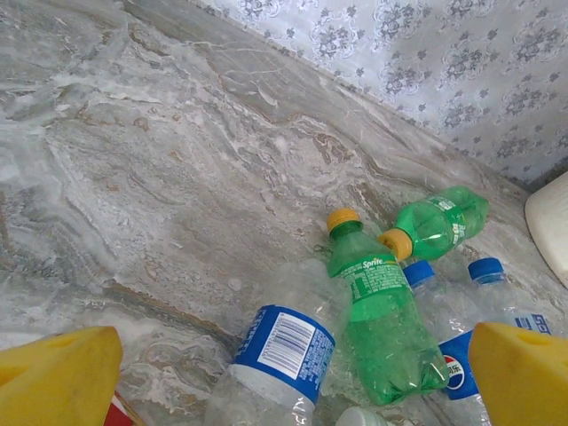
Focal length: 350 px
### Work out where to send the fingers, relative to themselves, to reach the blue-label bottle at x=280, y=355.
0.7 cm left; 8.7 cm down; 7.6 cm forward

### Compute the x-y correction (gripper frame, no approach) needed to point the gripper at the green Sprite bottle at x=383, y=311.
6.6 cm right; 10.0 cm down

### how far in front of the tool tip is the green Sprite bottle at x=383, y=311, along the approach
12.8 cm

